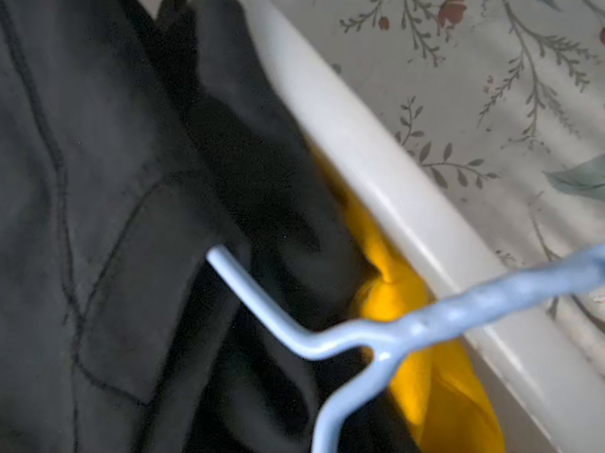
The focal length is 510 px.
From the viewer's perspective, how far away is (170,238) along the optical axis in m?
0.118

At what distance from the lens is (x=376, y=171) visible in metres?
0.113

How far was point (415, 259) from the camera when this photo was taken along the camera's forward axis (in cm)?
10.9

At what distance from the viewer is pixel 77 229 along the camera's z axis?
0.128 meters

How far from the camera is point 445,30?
0.218m

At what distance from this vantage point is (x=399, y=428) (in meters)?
0.143

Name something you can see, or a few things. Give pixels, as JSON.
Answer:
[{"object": "blue hanger", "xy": [488, 295]}]

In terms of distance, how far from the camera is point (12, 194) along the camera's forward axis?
0.146 meters

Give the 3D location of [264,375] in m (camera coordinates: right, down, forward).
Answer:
(-0.010, 0.037, 0.133)

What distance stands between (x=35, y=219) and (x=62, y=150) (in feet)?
0.063

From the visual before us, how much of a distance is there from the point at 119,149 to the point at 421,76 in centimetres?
14.2

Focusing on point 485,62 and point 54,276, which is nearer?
point 54,276

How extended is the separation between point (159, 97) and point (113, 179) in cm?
2.2

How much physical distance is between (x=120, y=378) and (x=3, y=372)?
0.044m

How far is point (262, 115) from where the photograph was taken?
0.127m

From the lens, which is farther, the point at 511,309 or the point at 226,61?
the point at 226,61

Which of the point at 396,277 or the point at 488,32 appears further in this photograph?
the point at 488,32

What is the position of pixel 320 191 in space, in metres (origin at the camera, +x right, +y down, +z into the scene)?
(0.005, -0.008, 0.129)
